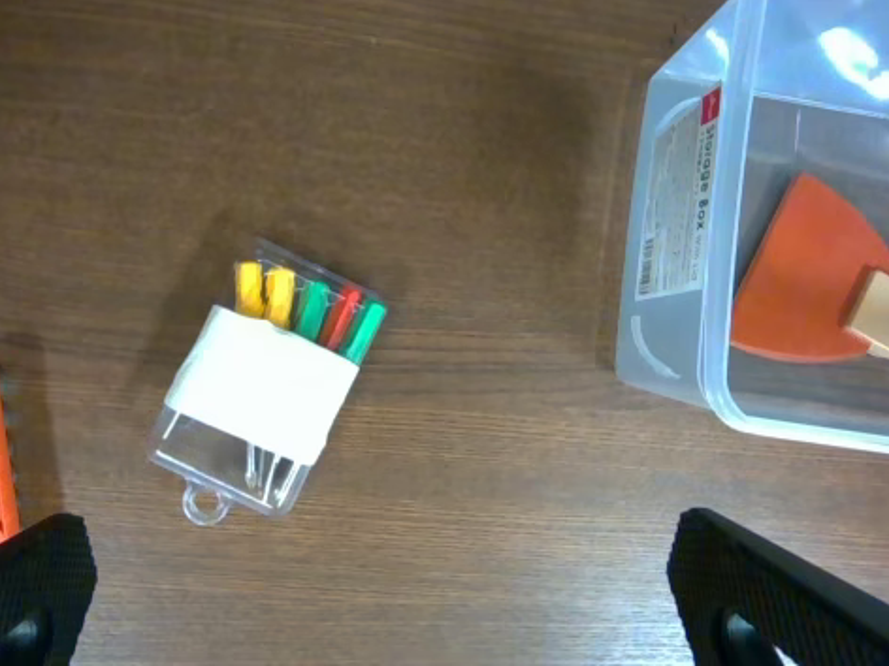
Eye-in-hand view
(1) To tow the container at x=825, y=83 closer to the centre of the photo, which side of it should the rope be tied to, right or left?
Solution: left
(2) If a printed copy of the photo were rotated by 180 degrees twice, where would the container at x=825, y=83 be, left or right?
Solution: right
